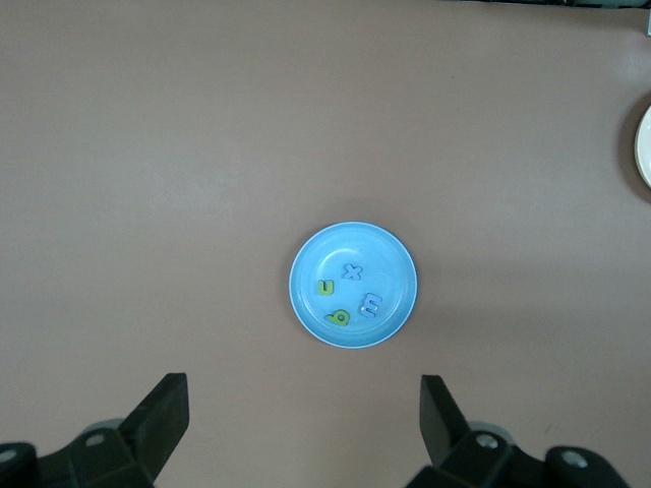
From this photo, how wide is the blue plate at column 353, row 285? Measure in millimeters. Number only. -> 200
the depth at the blue plate at column 353, row 285? Measure in millimeters. Number only. -> 638
